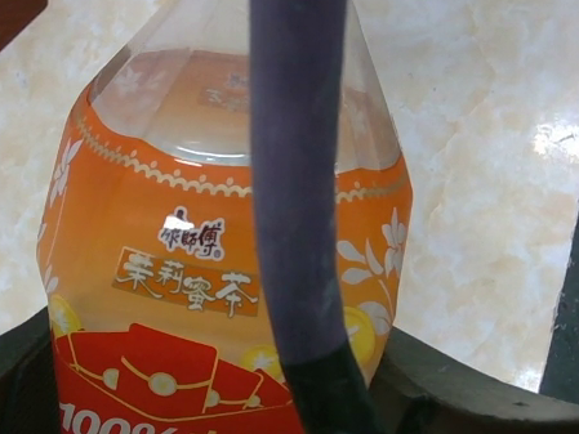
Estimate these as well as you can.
Query: The spot at pixel [561, 332] nearer to the lens than the spot at pixel [116, 388]? Answer yes or no.
Result: no
Query: the depth at the spot at pixel [16, 432]?
Result: 8cm
Query: Quick one: depth of the spot at pixel [151, 65]?
Result: 9cm
Query: In three-dimensional space, how far apart are the spot at pixel [16, 432] and the spot at pixel [548, 161]?
Result: 28cm
